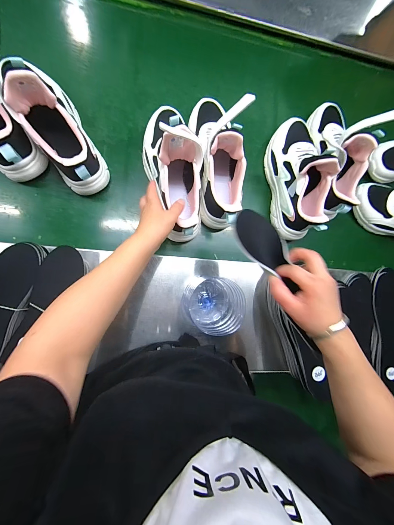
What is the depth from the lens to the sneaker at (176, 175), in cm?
43.8
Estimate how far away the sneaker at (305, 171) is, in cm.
50.1
